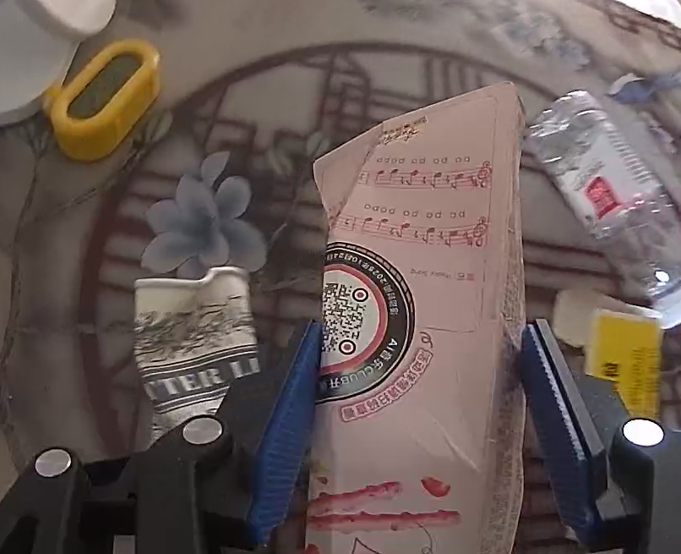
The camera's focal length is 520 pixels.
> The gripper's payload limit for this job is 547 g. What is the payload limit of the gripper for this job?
547 g
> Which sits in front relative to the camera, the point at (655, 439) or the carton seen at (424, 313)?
the point at (655, 439)
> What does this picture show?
A gripper with blue-lined jaws is positioned around a pink package on a patterned surface, with a few other items nearby.
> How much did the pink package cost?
Can't tell from the photo.
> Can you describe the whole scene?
A pink package printed with music notes and a round QR code lies between two black gripper jaws with blue pads. Around it are a clear plastic bottle, a crumpled black-and-white wrapper, a yellow item with an oval opening and a small yellow and white item. The surface underneath has a floral and lattice design.
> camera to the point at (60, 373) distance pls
approx. 9.0 inches
